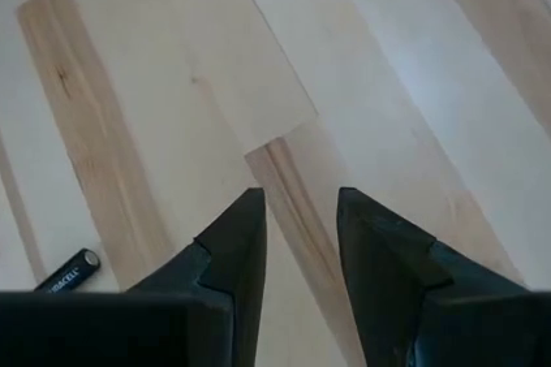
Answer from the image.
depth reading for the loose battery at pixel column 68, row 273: 21.3 cm.
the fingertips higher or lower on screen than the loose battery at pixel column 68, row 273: Higher.
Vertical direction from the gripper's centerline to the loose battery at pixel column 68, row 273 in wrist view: Down.
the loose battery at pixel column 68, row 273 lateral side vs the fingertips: Left.
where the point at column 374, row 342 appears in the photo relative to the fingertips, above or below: Below.
